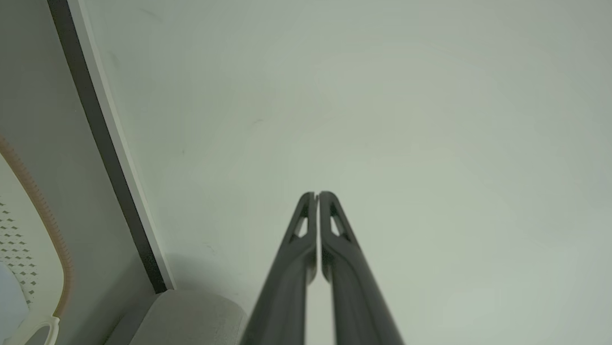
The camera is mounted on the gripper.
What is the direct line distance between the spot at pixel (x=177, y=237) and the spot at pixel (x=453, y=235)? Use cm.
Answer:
75.2 centimetres
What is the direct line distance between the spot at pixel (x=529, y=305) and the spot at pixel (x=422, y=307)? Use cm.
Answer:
33.9 centimetres
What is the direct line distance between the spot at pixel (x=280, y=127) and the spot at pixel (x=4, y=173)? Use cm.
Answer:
43.0 centimetres
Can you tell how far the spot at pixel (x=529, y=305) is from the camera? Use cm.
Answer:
83.1 centimetres
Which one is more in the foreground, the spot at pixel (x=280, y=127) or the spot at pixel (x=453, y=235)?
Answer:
The spot at pixel (x=280, y=127)
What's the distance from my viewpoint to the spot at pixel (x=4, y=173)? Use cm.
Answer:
32.2 centimetres
